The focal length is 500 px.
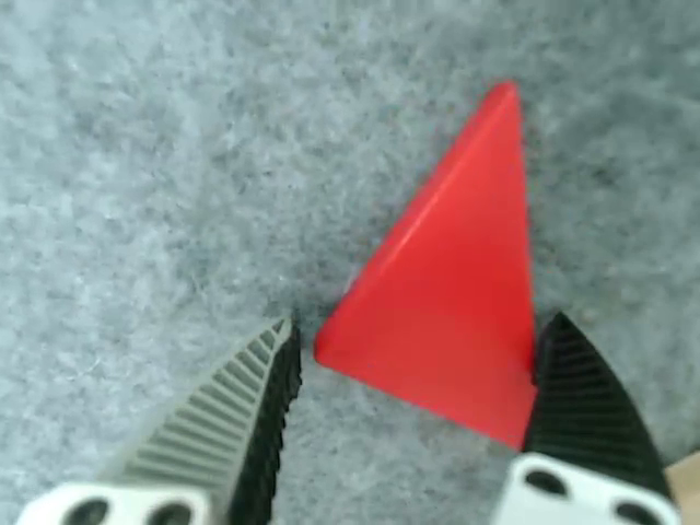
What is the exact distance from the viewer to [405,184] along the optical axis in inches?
3.43

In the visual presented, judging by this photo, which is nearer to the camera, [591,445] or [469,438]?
[591,445]

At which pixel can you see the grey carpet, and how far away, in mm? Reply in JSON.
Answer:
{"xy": [143, 164], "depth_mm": 87}

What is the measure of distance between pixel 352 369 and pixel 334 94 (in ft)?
0.181

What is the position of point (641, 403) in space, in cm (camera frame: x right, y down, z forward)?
(6.9, 3.3, 11.5)

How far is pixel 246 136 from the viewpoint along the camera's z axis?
8.3 centimetres

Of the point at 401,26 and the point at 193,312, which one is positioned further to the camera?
the point at 193,312

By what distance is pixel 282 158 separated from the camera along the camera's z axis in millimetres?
85

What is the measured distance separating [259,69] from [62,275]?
0.190 feet

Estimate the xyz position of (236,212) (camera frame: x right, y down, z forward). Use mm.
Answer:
(-19, -8, 90)

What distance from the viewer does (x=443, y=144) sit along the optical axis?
0.083 metres

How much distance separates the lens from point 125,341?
4.25 inches

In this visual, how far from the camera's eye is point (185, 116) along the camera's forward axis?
0.082 meters

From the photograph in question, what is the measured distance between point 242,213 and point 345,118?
0.084 ft

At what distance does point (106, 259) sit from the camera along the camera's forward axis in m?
0.097

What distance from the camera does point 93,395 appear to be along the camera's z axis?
117 mm

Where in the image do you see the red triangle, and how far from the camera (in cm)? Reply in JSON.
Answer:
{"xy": [448, 273], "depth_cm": 9.2}

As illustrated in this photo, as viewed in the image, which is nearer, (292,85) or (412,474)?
(292,85)

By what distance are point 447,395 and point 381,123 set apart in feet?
0.198
